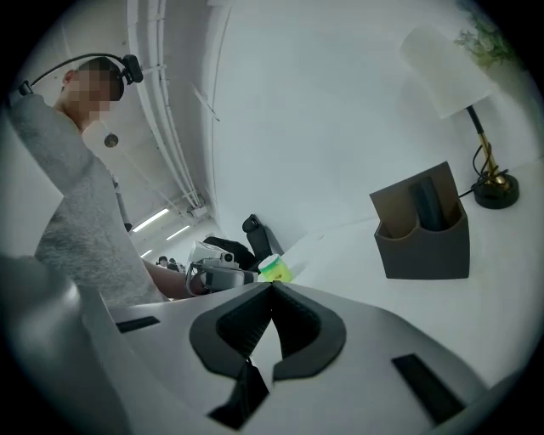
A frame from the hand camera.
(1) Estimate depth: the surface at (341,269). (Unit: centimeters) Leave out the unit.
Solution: 33
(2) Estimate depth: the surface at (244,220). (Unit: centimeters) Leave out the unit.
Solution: 195
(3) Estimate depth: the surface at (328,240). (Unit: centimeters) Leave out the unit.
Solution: 56
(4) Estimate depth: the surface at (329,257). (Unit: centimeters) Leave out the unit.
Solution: 43
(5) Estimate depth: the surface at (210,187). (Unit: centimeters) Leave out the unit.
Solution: 274
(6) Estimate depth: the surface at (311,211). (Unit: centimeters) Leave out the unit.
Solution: 73
